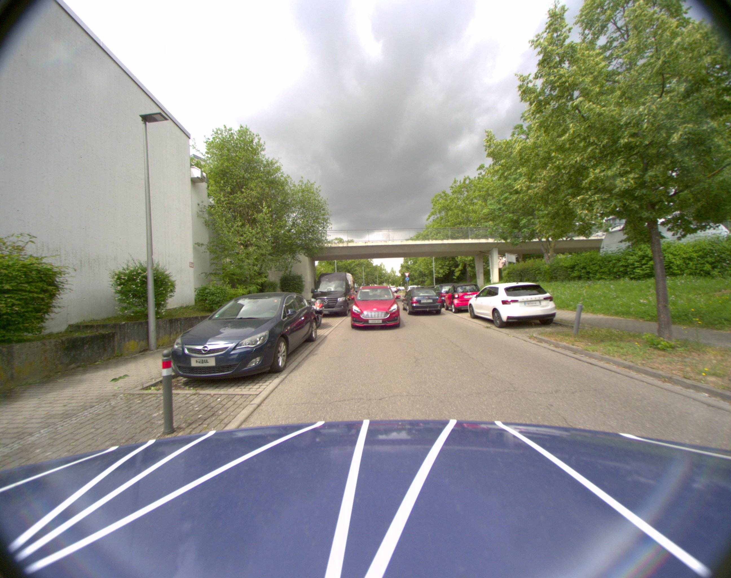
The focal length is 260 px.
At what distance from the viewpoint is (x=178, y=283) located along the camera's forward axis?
996 cm

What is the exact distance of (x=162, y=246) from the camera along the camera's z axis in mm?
9225

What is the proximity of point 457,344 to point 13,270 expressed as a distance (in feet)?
30.0

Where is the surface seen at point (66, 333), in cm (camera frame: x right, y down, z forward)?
(-696, 96, 594)

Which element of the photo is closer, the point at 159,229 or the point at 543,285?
the point at 159,229

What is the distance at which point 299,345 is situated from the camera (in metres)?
5.92

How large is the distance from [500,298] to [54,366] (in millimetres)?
11014

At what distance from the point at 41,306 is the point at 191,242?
6.94 m

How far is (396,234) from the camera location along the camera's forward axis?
24.5m

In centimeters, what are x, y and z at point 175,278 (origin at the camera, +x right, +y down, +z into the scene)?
(-729, -50, 977)

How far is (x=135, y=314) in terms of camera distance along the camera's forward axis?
21.8 ft

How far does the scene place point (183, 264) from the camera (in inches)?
406

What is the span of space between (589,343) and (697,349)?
162 cm

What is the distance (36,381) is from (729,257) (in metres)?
18.0

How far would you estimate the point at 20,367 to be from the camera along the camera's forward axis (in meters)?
4.31

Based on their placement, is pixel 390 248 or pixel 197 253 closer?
pixel 197 253

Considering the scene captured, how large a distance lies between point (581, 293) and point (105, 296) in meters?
17.3

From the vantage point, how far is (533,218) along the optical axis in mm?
15531

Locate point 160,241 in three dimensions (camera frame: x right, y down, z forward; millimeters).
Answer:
(-7316, -1786, 9077)

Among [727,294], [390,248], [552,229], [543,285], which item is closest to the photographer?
[552,229]

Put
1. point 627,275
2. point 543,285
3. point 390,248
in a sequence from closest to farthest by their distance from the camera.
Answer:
point 627,275 < point 543,285 < point 390,248

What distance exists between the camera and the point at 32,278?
14.7 feet

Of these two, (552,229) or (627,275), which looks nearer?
(552,229)
